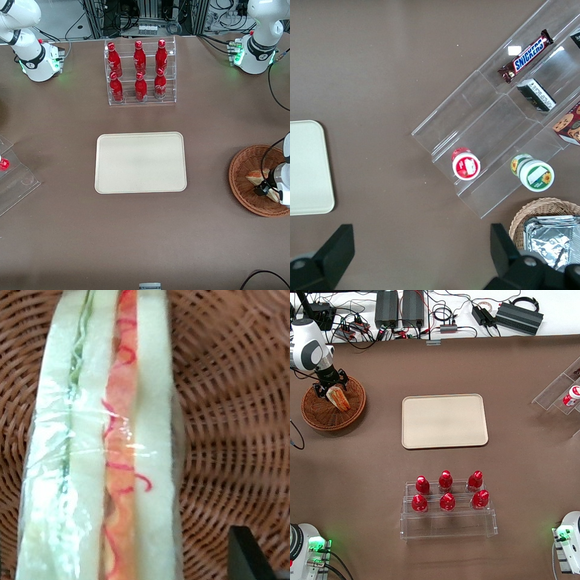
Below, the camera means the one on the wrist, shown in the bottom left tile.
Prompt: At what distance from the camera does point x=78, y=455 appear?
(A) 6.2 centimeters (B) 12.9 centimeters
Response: B

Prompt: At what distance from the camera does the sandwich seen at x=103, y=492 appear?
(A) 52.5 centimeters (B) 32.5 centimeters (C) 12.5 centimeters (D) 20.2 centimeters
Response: C

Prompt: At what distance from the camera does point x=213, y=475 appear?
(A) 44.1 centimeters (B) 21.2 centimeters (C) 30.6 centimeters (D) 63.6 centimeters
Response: B

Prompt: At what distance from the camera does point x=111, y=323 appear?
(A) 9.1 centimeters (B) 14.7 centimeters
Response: B

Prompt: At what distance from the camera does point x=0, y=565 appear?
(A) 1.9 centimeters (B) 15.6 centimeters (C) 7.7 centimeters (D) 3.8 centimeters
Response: B

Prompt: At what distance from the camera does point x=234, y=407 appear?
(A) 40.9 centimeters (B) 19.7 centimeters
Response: B

